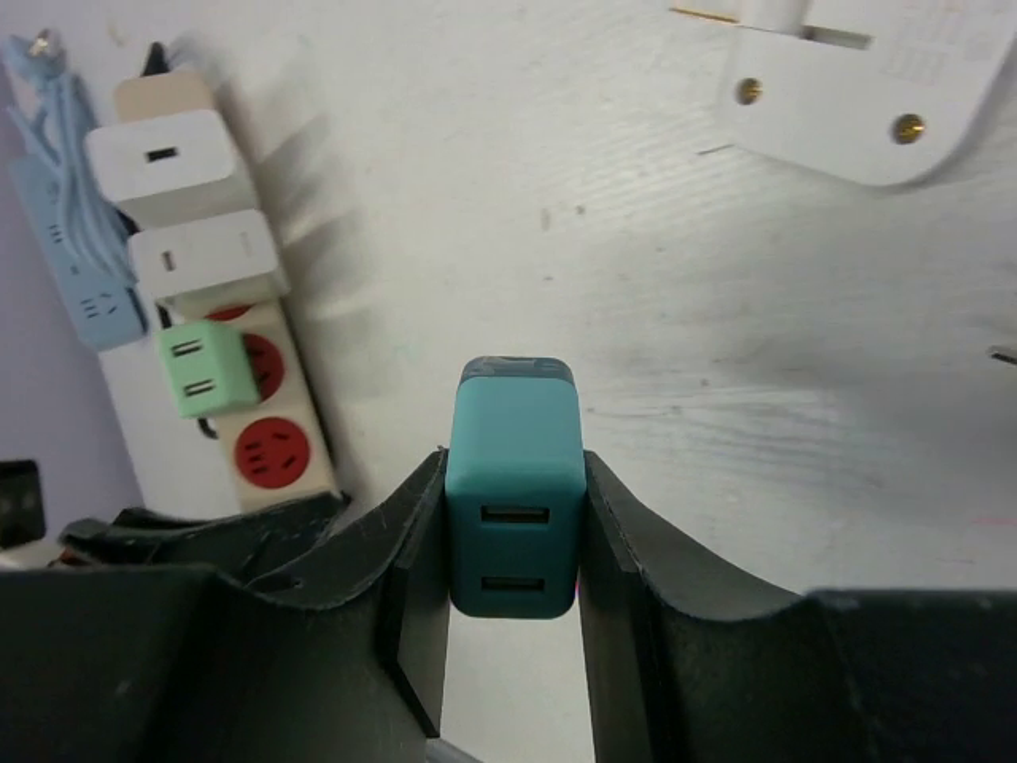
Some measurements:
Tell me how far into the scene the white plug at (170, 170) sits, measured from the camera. Approx. 25.8cm.
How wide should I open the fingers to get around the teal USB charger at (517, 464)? Approx. 2.5cm.
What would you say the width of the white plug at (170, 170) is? Approx. 5.7cm.
